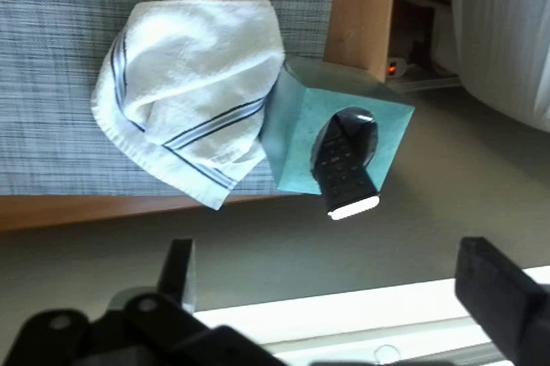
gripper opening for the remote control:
2.0 inches
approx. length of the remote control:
3.4 inches
